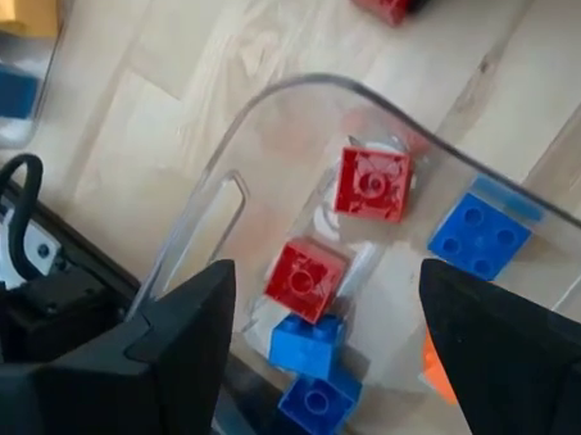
Q1. If a robot used the small red block near (309, 270)'s position as its estimate of where the cube near (480, 236) is, which way would that estimate be off in the image, right or left?
A1. left

Q2. Turn the photo upside down with a half-turn. Is the small red block near (309, 270) then to the left or right of the cube near (480, 236)?
A2. right

